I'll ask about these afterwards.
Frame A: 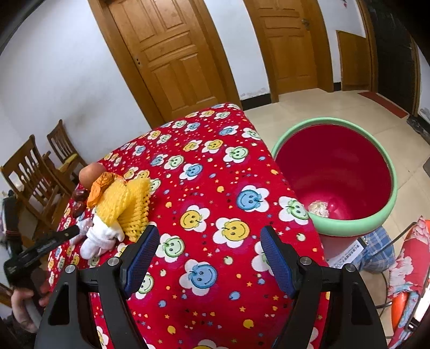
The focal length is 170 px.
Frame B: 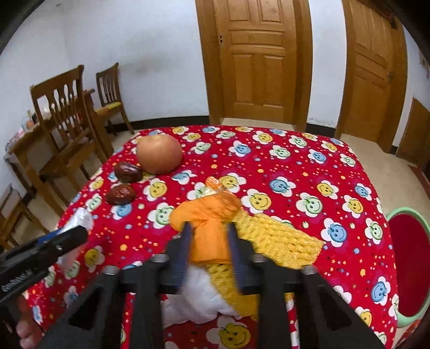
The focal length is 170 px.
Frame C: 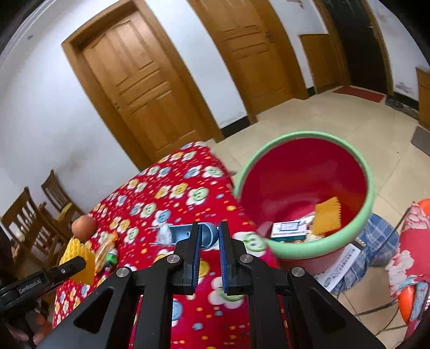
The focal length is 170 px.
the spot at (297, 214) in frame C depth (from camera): 16.0 inches
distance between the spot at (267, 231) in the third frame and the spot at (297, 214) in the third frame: 3.9 inches
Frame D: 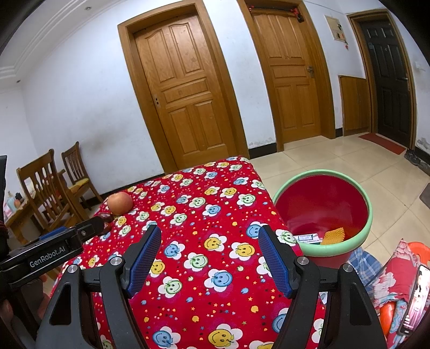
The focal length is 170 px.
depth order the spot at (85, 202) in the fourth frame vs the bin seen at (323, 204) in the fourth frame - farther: the spot at (85, 202) in the fourth frame
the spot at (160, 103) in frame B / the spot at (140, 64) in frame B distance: 20.1 inches
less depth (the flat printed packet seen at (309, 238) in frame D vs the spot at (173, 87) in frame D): the flat printed packet seen at (309, 238) in frame D
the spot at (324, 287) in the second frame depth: 2.0 inches
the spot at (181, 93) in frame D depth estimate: 65.9 inches
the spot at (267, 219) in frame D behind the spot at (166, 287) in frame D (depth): 2.6 inches
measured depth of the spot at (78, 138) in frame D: 59.2 inches
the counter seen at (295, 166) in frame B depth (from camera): 9.7 inches
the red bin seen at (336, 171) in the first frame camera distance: 12.6 inches
